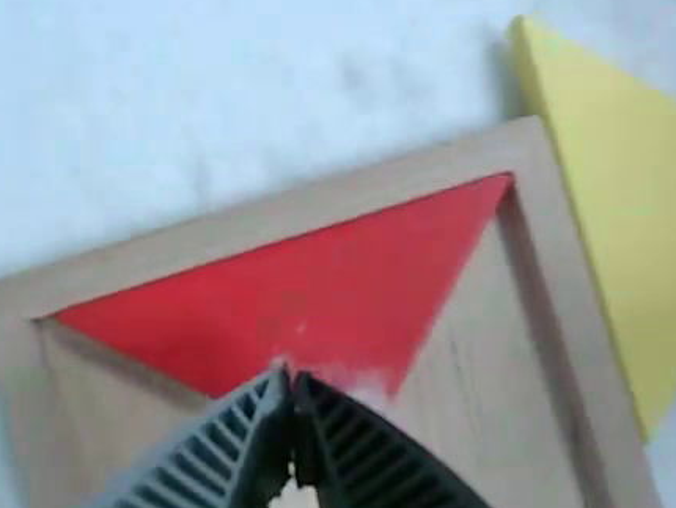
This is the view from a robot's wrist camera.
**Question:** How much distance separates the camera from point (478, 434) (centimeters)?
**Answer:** Point (478, 434) sits about 15.4 centimeters away.

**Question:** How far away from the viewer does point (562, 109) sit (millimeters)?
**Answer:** Around 149 millimeters.

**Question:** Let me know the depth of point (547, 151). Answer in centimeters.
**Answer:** Point (547, 151) sits about 15.3 centimeters away.

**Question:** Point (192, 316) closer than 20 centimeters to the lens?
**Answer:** Yes.

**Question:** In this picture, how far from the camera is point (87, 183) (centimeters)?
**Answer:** I'd estimate 15.1 centimeters.

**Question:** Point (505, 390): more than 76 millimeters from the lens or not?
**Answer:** Yes.

